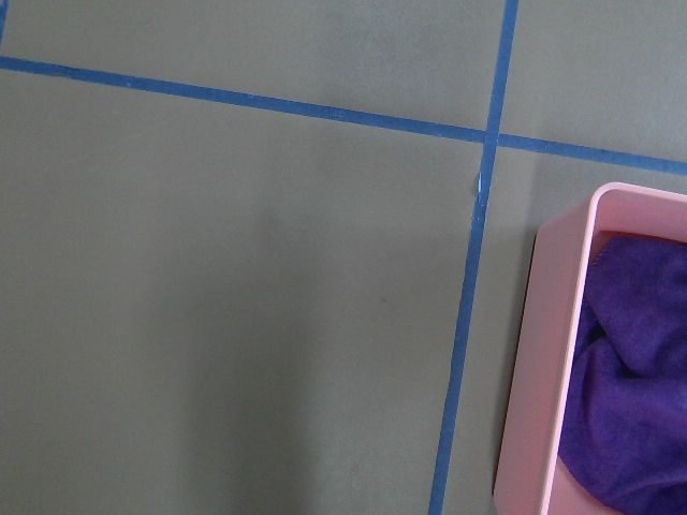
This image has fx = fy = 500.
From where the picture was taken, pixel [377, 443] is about thirty-eight centimetres away.
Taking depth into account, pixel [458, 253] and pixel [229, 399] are twenty-one centimetres apart.
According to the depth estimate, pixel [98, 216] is thirty-eight centimetres from the camera.
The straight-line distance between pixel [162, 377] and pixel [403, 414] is nineteen centimetres.
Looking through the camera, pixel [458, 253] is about thirty-eight centimetres away.
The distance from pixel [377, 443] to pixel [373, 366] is six centimetres.
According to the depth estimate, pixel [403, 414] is thirty-eight centimetres from the camera.
